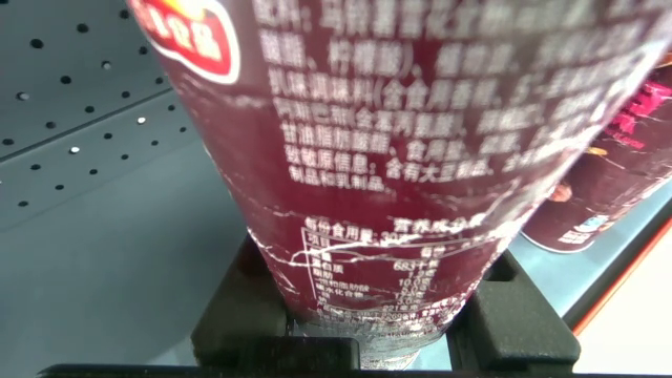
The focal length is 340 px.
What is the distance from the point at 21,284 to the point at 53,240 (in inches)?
1.24

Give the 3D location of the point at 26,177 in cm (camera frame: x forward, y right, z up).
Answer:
(22.7, -20.8, 1.0)

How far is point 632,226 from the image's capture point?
27.4 cm

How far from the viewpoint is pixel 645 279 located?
0.247m

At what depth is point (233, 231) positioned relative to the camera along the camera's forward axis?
25.0 cm

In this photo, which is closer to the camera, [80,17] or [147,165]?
[80,17]

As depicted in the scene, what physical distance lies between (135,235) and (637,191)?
0.319 meters

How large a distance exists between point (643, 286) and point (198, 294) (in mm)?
312

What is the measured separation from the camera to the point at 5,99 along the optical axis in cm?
19.6

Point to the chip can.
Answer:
(399, 189)

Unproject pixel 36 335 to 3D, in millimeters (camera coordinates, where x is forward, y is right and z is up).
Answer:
(204, -180, -86)

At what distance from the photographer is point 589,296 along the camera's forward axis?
240 millimetres

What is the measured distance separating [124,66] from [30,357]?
0.613ft

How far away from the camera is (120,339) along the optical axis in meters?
0.205

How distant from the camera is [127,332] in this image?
0.207m

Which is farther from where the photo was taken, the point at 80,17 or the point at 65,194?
the point at 65,194

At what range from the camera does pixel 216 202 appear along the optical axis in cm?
26.3
